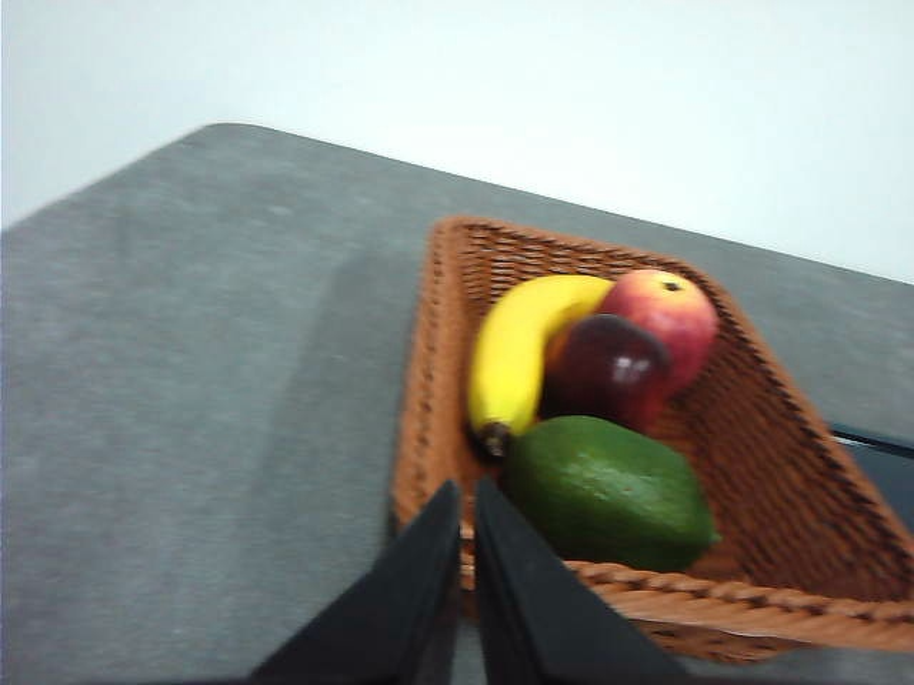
the yellow banana at (531, 313) separation from fingertips: 24.1 cm
alignment offset from the gripper's centerline to the basket at (810, 567): Right: 13.8 cm; down: 10.7 cm
fingertips to the basket at (810, 567) along approach axis: 11.1 cm
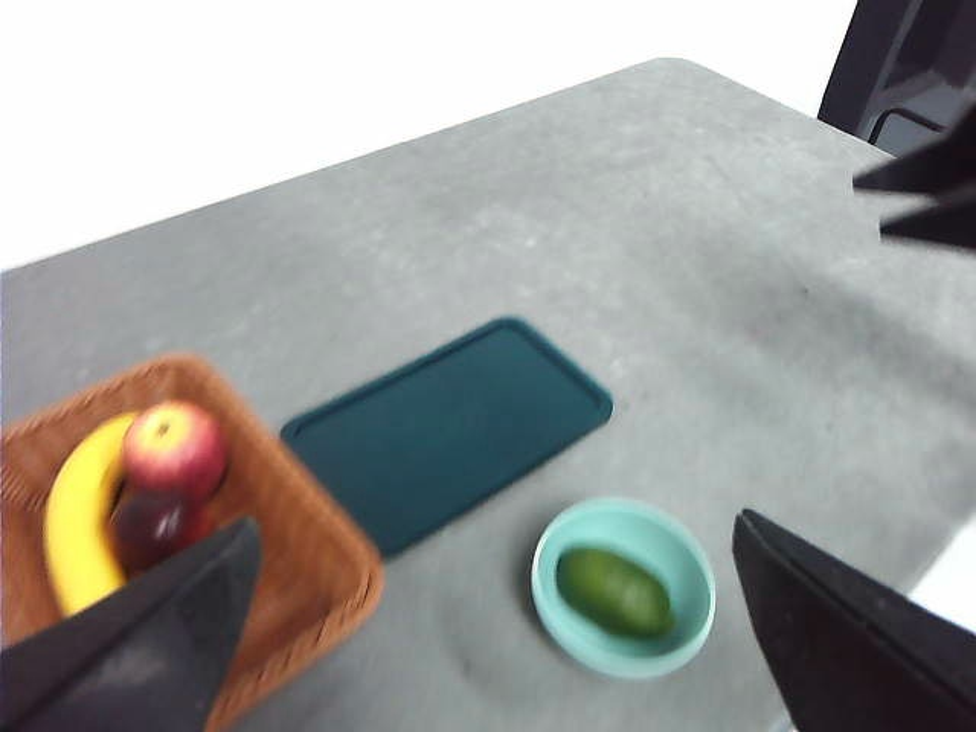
the banana at (86, 572) separation from fingertips: 43.5 cm
alignment offset from the gripper's centerline to the wicker basket at (321, 583): Left: 12.6 cm; down: 24.1 cm
fingertips to the avocado at (612, 590) along approach axis: 27.7 cm
